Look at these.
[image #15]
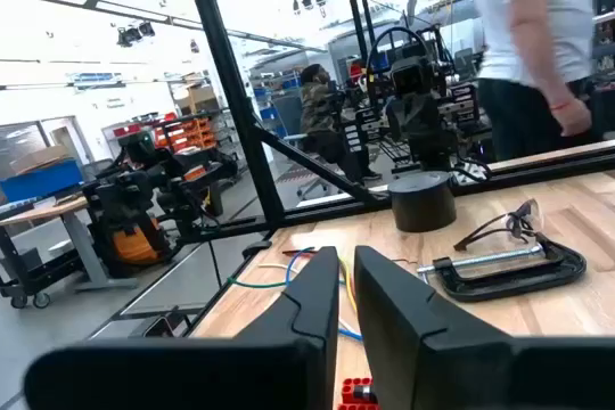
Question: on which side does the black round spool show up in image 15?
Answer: right

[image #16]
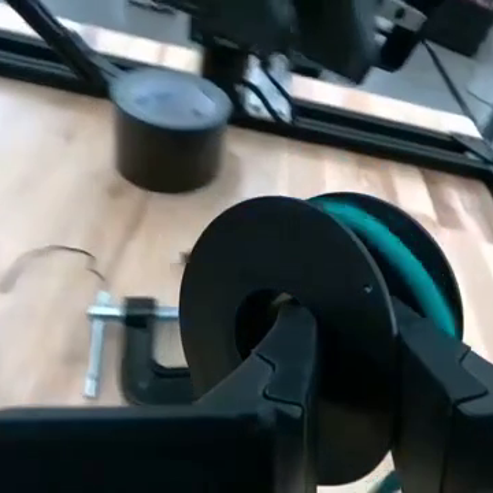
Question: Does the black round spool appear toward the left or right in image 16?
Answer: left

